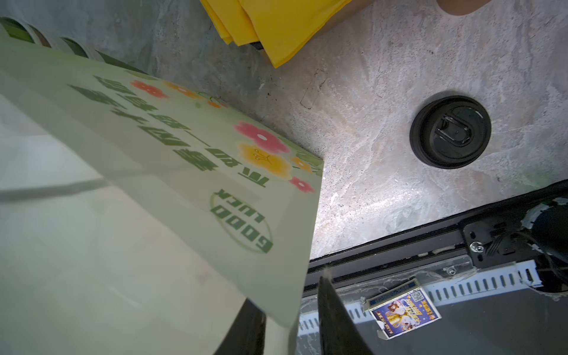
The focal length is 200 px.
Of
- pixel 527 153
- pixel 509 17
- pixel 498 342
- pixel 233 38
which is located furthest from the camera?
pixel 498 342

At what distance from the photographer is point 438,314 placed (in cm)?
30.2

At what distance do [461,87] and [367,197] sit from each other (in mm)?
185

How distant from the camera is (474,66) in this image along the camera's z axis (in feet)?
0.854

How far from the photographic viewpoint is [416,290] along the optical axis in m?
0.302

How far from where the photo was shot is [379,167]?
305 millimetres

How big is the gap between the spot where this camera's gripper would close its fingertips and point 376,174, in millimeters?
255

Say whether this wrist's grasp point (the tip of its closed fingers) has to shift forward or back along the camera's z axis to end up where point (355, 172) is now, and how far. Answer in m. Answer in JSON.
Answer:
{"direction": "forward", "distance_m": 0.218}

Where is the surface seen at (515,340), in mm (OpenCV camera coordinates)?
(345, 242, 308)

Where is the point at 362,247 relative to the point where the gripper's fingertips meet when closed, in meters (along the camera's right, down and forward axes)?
(0.117, 0.062, 0.238)

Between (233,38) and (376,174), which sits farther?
(376,174)

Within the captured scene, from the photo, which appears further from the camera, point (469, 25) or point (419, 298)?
point (419, 298)

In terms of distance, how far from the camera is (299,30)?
0.230 m

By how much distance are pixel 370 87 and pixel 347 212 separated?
0.593 ft

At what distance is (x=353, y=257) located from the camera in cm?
34.3

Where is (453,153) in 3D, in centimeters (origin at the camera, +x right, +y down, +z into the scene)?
(20.6, -2.6, 25.6)

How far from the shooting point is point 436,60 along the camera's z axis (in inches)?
10.52

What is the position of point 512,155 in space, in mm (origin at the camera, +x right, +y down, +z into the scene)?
(297, -25, 269)

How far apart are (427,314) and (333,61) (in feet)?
1.260

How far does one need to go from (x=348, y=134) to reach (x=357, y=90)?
0.059 m

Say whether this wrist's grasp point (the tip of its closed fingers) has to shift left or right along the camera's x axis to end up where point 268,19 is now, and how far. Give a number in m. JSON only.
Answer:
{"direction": "left", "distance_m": 0.026}

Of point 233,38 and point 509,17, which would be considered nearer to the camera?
point 233,38

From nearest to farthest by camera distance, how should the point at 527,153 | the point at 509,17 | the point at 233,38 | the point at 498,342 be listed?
the point at 233,38 < the point at 509,17 < the point at 527,153 < the point at 498,342

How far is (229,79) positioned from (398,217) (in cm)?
33.9

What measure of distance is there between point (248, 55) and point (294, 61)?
0.242ft

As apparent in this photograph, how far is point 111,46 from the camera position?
14.04 inches

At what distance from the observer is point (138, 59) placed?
1.152 ft
